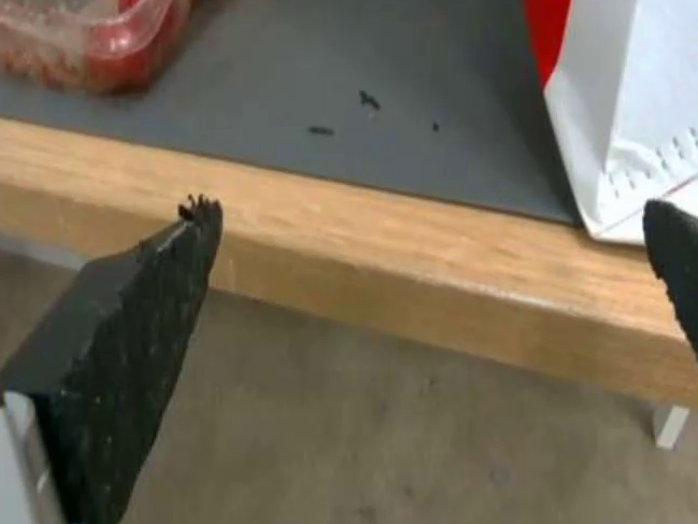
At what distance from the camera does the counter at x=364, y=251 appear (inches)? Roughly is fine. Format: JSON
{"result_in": 7}
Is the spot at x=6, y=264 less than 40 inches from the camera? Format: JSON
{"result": false}
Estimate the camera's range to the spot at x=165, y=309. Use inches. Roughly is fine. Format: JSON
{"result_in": 4}
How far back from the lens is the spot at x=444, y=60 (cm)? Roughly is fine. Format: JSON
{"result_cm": 26}
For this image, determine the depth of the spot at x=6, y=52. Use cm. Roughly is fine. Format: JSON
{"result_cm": 24}
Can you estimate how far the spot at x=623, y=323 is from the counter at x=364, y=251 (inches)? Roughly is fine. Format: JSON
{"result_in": 3}
